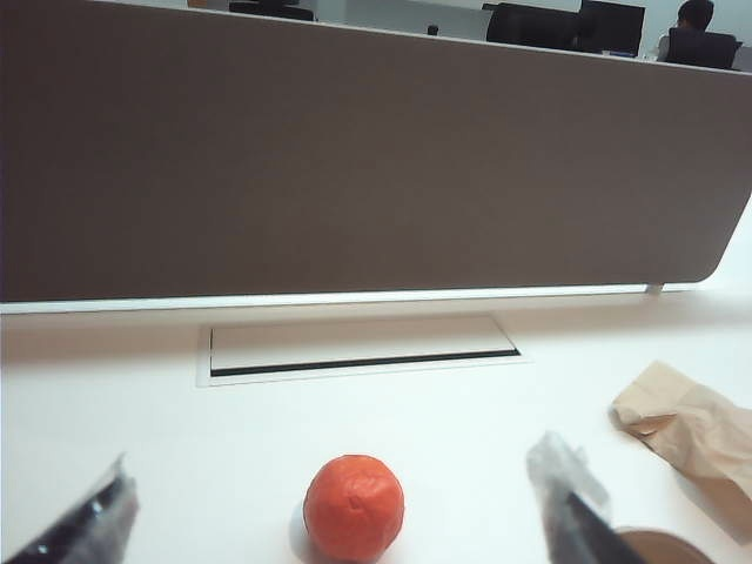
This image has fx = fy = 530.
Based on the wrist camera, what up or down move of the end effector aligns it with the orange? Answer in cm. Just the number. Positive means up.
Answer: -23.5
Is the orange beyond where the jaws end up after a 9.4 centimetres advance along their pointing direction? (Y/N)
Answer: Y
